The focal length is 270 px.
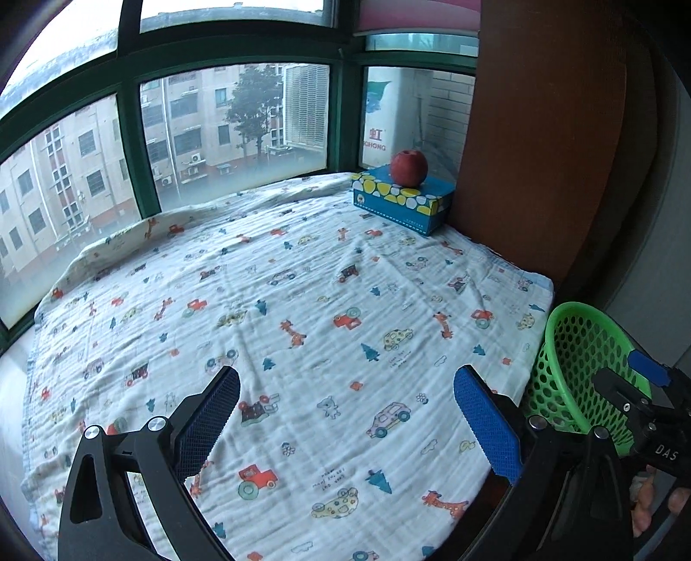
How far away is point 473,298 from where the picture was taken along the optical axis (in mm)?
403

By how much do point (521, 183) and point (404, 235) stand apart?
27.6cm

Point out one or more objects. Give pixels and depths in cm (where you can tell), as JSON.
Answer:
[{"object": "red apple", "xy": [409, 168], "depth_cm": 50.7}, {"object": "green-framed window", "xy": [130, 143]}, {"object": "brown wooden panel", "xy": [540, 130], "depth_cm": 30.9}]

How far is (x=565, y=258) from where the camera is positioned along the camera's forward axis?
0.386 meters

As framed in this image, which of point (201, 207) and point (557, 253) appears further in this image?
point (201, 207)

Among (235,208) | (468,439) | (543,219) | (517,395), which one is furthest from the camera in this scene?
(235,208)

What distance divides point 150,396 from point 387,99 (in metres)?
1.143

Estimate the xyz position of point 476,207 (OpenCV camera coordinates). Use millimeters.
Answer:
(280, -183, 496)

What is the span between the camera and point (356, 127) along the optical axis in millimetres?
761

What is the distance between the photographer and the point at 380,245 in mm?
517

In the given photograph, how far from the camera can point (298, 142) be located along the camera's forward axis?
28.37 inches

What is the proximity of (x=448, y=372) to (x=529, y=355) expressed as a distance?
135 mm

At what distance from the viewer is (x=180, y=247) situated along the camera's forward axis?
506 mm

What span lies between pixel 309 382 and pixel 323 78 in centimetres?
83.5

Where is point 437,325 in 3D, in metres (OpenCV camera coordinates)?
(0.133, 0.046, 0.366)

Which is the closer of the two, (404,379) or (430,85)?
(404,379)

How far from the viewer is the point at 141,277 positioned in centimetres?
43.1

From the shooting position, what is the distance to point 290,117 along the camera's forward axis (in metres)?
0.650
